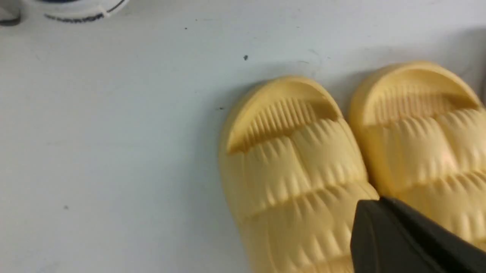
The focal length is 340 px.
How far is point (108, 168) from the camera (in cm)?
27.5
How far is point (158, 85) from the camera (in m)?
0.28
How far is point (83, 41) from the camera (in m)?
0.28
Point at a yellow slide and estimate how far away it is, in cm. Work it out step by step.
Position in the image: (296, 185)
Opposite edges: (229, 207), (361, 157)
Apparent span = √((361 - 229)² + (207 - 157)²) = 141 px
Actual span ≈ 10.1 cm
Distance from the camera = focal length × actual span / apparent span = 340 × 10.1 / 141 = 24.4 cm
